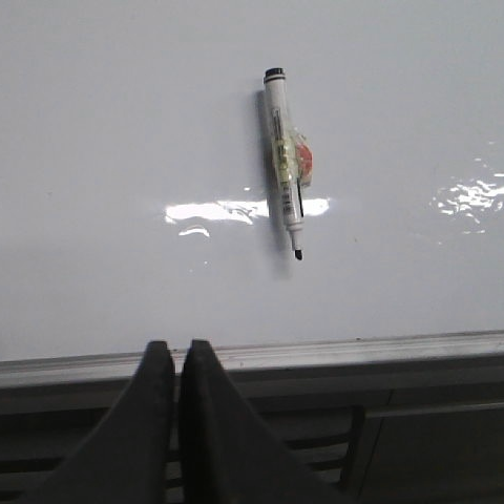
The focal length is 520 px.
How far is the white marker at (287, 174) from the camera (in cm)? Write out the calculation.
True size: about 13.4 cm
Edges: (271, 68), (301, 258)
Apparent size = sqrt((301 - 271)^2 + (258 - 68)^2) = 192 px
Depth = focal length * true size / apparent size = 520 * 13.4 / 192 = 36.3 cm
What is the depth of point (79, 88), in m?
0.373
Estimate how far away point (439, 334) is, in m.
0.391
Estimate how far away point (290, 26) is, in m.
0.389
